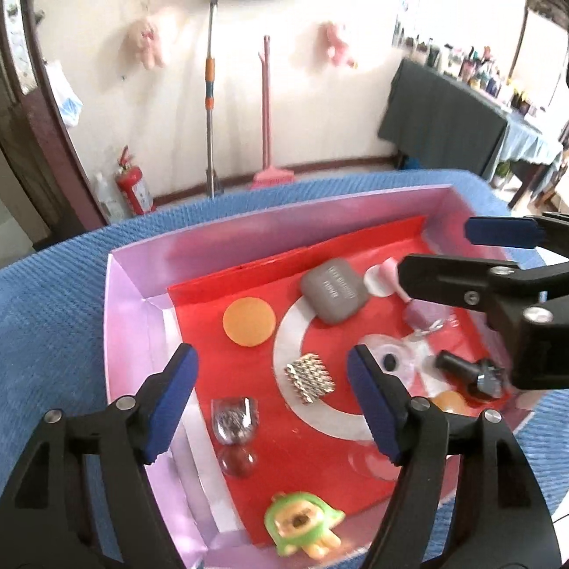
depth at the lilac box: 17.7 cm
the silver bead block width across: 2.5 cm
closer to camera (the silver bead block vs the dark-draped table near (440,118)): the silver bead block
